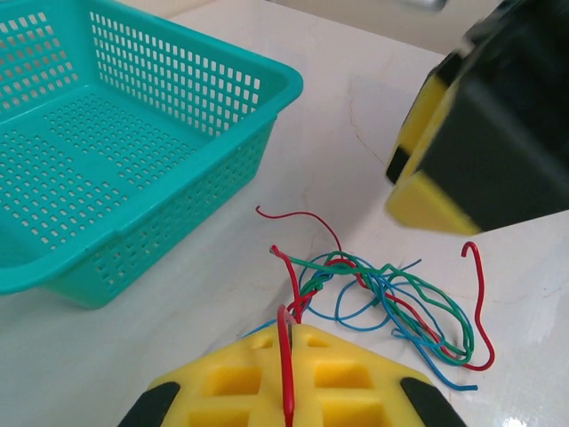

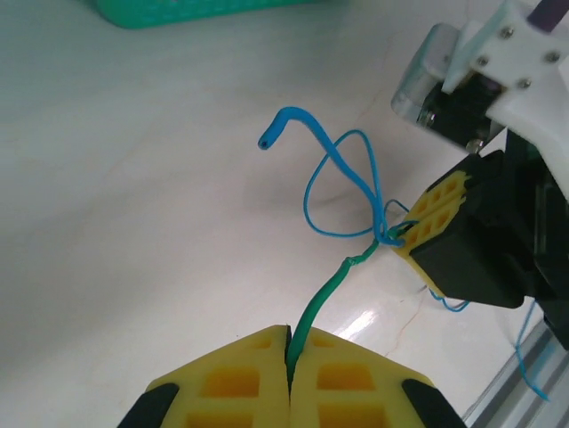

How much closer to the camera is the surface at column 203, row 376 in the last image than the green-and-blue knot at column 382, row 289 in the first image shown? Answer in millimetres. 196 millimetres.
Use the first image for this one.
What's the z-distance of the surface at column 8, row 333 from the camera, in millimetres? 242 millimetres.
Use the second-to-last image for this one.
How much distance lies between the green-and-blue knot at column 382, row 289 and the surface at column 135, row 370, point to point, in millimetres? 182 millimetres.
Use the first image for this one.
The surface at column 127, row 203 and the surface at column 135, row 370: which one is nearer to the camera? The surface at column 127, row 203.
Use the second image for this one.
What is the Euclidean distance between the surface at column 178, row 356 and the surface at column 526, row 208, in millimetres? 173 millimetres.
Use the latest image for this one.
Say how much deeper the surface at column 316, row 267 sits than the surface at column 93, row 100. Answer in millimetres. 33 millimetres.
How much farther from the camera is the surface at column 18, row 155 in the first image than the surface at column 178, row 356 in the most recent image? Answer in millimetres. 185 millimetres.
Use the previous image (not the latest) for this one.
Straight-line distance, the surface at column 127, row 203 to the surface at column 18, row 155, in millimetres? 266 millimetres.
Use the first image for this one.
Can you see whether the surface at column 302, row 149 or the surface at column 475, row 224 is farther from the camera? The surface at column 302, row 149.
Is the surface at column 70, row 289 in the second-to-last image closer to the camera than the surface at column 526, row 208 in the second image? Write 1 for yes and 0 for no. 0
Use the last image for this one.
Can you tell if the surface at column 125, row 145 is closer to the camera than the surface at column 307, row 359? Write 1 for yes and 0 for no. 0
